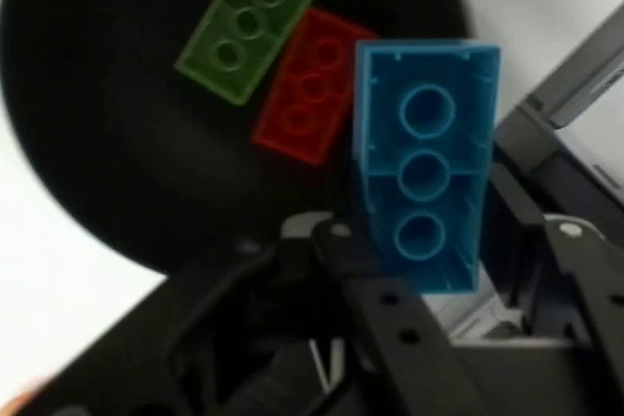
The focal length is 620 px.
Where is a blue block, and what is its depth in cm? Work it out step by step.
Pixel: (423, 144)
Edges: (354, 162), (488, 169)
Apparent span = sqrt((488 - 354)^2 + (169 - 162)^2) = 134 px
Actual span ≈ 3.3 cm
Depth = focal length * actual span / apparent span = 620 * 3.3 / 134 = 15.3 cm
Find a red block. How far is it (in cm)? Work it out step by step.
Pixel: (313, 87)
Edges: (288, 156), (340, 16)
Apparent span = sqrt((340 - 288)^2 + (156 - 16)^2) = 149 px
Actual span ≈ 6.2 cm
Depth = focal length * actual span / apparent span = 620 * 6.2 / 149 = 25.8 cm
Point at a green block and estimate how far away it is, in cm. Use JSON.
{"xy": [250, 21], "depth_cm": 25.6}
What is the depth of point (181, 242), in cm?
26.4
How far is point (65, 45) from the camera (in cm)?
24.5
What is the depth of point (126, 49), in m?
0.271
